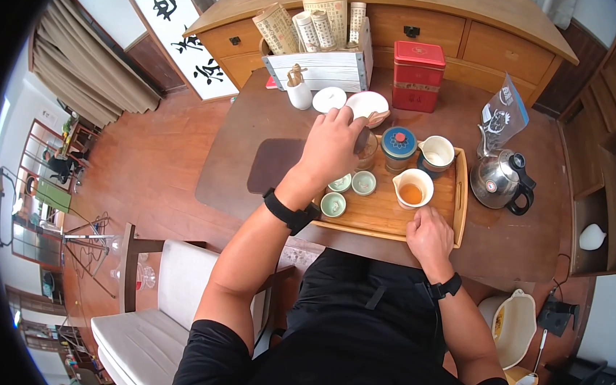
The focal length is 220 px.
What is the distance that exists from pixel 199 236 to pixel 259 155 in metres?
0.997

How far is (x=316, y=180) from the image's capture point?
339 millimetres

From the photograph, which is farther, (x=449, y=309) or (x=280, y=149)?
(x=280, y=149)

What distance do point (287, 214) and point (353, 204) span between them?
237mm

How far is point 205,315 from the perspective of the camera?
26.0cm

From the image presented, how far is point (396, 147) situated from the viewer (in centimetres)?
40.9

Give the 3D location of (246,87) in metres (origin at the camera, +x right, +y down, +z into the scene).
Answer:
(-0.235, -0.383, 0.743)

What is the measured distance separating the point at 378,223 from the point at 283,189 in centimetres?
25.4

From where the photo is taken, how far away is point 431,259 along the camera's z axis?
372mm

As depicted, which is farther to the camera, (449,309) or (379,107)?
(379,107)

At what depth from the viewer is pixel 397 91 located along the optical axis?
0.497 metres

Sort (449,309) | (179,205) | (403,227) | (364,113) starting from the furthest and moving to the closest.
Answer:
(179,205)
(364,113)
(403,227)
(449,309)

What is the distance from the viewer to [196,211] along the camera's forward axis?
4.598 feet

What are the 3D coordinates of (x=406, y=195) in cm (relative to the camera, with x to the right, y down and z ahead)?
(22.4, 0.7, 47.6)

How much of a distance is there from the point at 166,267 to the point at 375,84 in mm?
1185

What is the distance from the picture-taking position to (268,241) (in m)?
0.326

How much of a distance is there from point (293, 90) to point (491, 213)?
0.625m

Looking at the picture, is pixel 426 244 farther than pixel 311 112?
No

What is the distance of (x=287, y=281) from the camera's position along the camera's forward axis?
1031 mm

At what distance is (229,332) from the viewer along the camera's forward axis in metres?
0.238

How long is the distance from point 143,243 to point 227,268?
1048mm

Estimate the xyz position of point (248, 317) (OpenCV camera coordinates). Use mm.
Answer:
(-96, 190, 298)

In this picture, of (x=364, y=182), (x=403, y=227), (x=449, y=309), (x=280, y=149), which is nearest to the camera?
(x=449, y=309)
